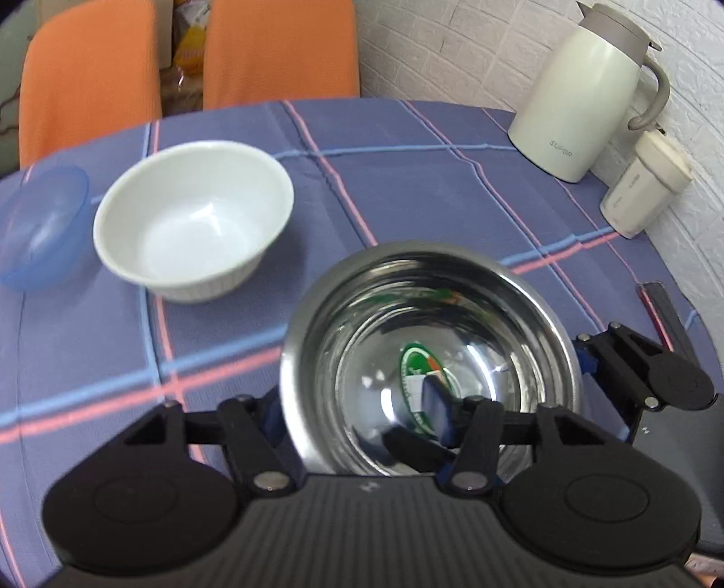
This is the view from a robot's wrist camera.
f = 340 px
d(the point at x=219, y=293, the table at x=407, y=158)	22.0cm
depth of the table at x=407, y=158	30.2cm
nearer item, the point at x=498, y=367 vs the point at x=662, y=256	the point at x=498, y=367
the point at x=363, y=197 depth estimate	25.2cm
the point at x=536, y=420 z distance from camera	8.5cm
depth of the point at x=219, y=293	16.8cm
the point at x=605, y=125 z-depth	31.5cm
